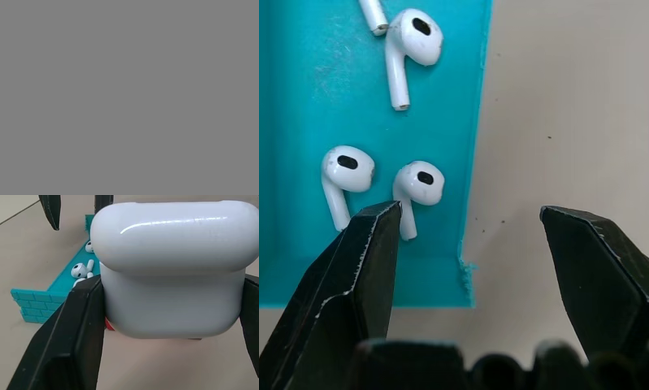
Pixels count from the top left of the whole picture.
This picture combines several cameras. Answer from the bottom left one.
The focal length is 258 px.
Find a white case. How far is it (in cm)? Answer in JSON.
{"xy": [180, 268], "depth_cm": 7.2}
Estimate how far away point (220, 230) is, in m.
0.069
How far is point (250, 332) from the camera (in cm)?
8.4
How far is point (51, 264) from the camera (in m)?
0.270
